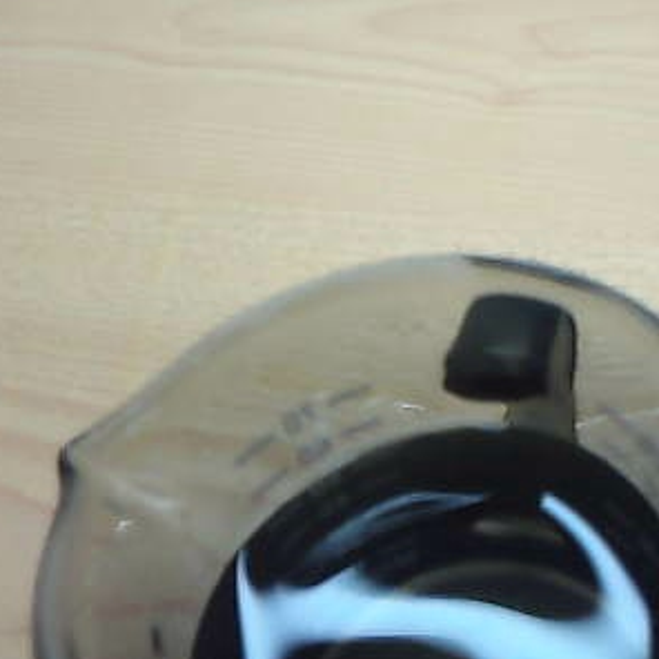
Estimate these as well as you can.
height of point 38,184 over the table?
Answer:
0.0 centimeters
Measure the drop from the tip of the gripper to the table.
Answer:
4.1 centimeters
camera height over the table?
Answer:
12.8 centimeters
